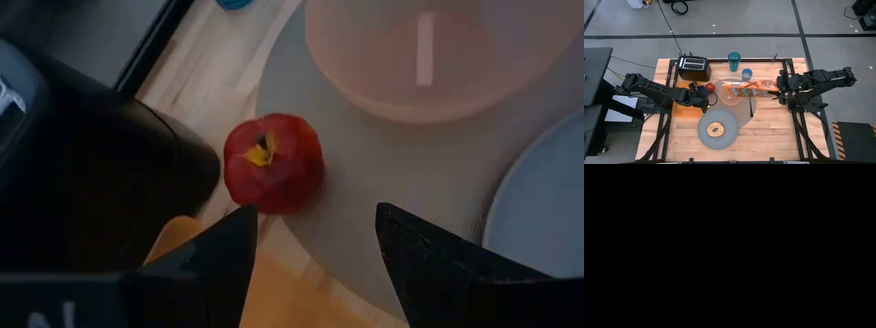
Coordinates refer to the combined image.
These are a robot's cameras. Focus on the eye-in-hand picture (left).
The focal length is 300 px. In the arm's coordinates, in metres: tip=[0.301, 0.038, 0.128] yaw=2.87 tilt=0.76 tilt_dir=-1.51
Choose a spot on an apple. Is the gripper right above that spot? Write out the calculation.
Apple: pixel (272, 162)
Going straight down, the gripper lands at: (360, 249)
Error right in the image ≈ -0.043 m
Error up in the image ≈ 0.048 m
Image right, in the arm's axes = (cos(yaw), sin(yaw)) = (cos(2.87), sin(2.87)) = (-0.963, 0.268)
Image up, in the arm's axes = (-sin(yaw), cos(yaw)) = (-0.268, -0.963)
Move = error right × image right + error up × image up = -0.043 × (-0.963, 0.268) + 0.048 × (-0.268, -0.963) = (0.029, -0.058) m
New position = tip + move = (0.301, 0.038) + (0.029, -0.058) = (0.330, -0.020) m
Length of the move = √(0.029² + (-0.058)²) = 0.065 m
Lined up (within 0.02 m)? 0.065 ≥ 0.02, so no
